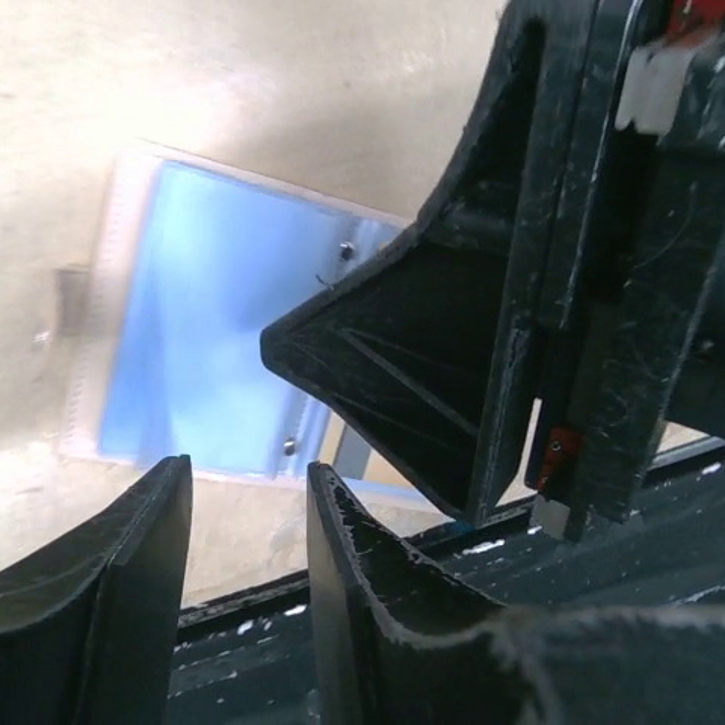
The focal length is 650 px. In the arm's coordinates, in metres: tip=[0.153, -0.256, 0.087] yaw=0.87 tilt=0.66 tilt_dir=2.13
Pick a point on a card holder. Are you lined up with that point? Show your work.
Card holder: pixel (213, 340)
Where the gripper would land if lowered straight down: (202, 389)
Offset right in the image ≈ 0.004 m
Offset up in the image ≈ 0.017 m
Image right, in the arm's axes = (cos(yaw), sin(yaw)) = (cos(0.87), sin(0.87)) = (0.645, 0.764)
Image up, in the arm's axes = (-sin(yaw), cos(yaw)) = (-0.764, 0.645)
Move = offset right × image right + offset up × image up = 0.004 × (0.645, 0.764) + 0.017 × (-0.764, 0.645) = (-0.010, 0.014) m
Goal = tip + move = (0.153, -0.256) + (-0.010, 0.014) = (0.143, -0.242) m
Length of the move = √((-0.010)² + 0.014²) = 0.017 m
Lined up (within 0.02 m)? 0.017 < 0.02, so yes
